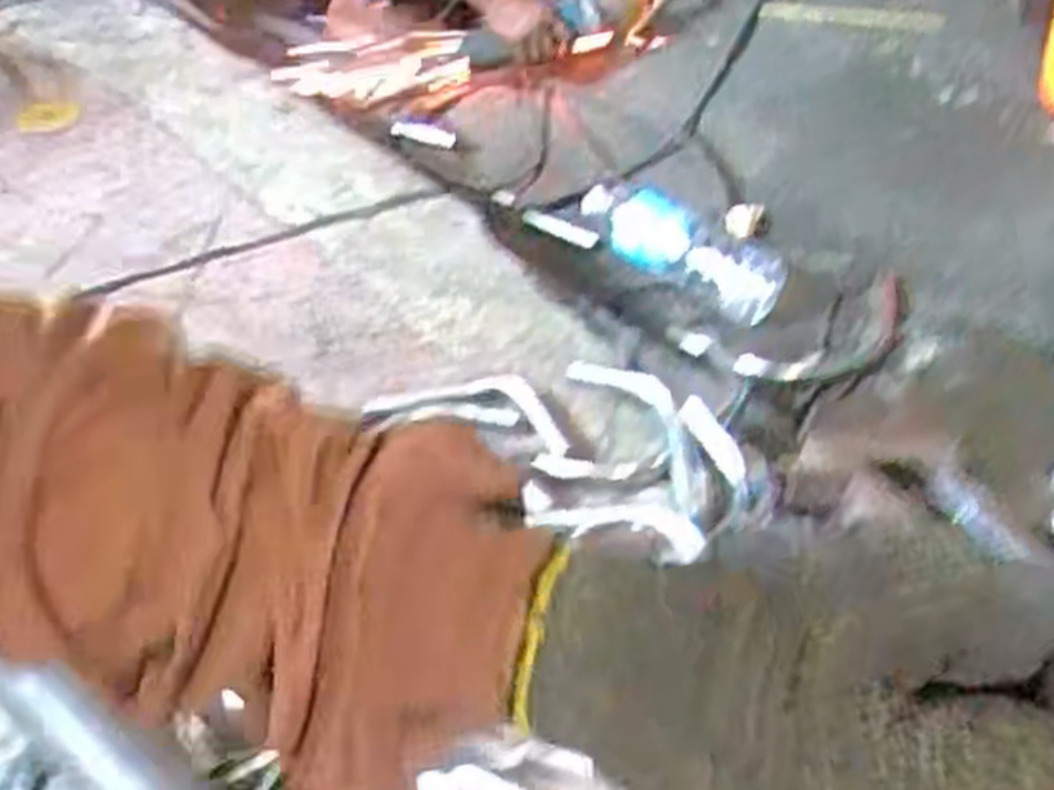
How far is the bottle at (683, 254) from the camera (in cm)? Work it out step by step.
Opposite edges: (582, 196), (777, 301)
Real span ≈ 25.8 cm
Apparent span = √((777 - 582)² + (301 - 196)²) = 221 px
Focal length ≈ 1200 px
Depth = focal length · real span / apparent span = 1200 · 25.8 / 221 = 140.1 cm
